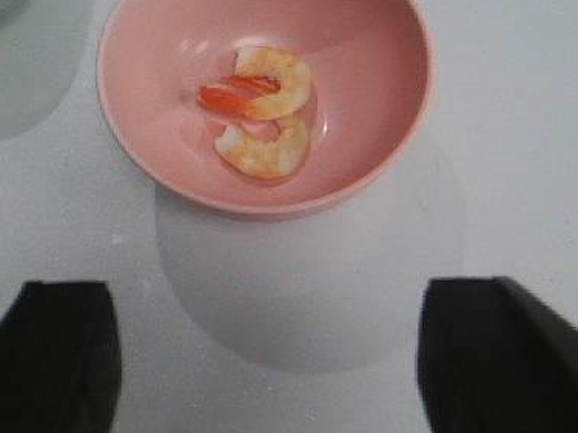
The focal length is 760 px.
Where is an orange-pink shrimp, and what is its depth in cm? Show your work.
Position in the image: (275, 73)
Endpoints: (222, 83), (312, 83)
Size in the image = 312 − 222 = 90 px
Actual size ≈ 4.1 cm
Distance from the camera = focal length × actual size ÷ size in the image = 760 × 4.1 ÷ 90 = 34.6 cm
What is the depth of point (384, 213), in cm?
33.4
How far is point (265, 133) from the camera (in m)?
0.34
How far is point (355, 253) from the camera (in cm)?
32.6
